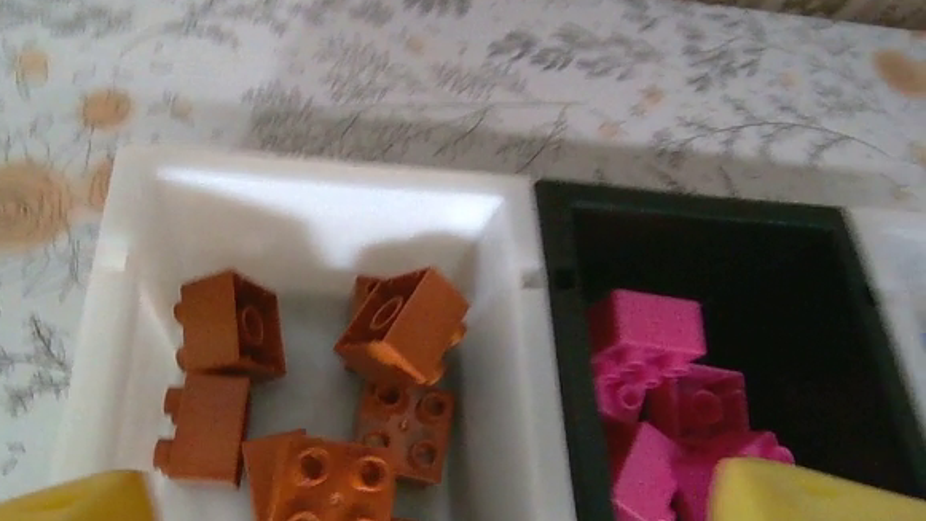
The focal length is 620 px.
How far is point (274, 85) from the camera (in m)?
0.284
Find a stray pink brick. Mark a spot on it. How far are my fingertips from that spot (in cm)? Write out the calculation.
Where the fingertips would meet: at (433, 497), depth ≈ 9.4 cm
Stray pink brick: at (697, 405), depth ≈ 23.6 cm
Ahead = object depth - fingertip depth = 23.6 - 9.4 = 14.2 cm
Right of the fingertips ≈ 10.3 cm
Down from the fingertips ≈ 1.7 cm
Distance = √(ahead² + right² + down²) = √(14.2² + 10.3² + 1.7²) = 17.6 cm
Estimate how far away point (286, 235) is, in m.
0.199
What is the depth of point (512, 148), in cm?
29.9
